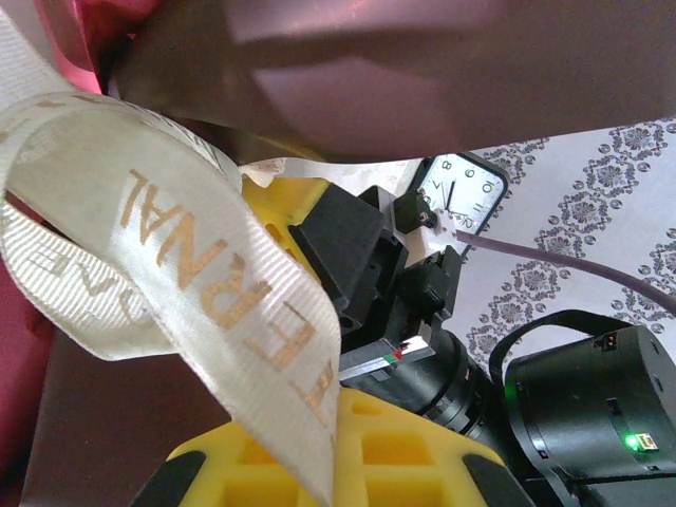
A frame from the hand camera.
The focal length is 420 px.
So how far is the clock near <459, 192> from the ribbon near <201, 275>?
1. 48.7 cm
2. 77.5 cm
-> 1
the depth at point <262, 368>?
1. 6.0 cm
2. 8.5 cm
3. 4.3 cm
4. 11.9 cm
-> 1
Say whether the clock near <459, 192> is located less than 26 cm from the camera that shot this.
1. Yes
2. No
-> 2
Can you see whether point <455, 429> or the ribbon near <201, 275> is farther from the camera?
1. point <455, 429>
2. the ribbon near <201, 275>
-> 1
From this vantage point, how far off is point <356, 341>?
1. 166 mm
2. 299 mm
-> 1
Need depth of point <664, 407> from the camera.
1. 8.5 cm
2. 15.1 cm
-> 2
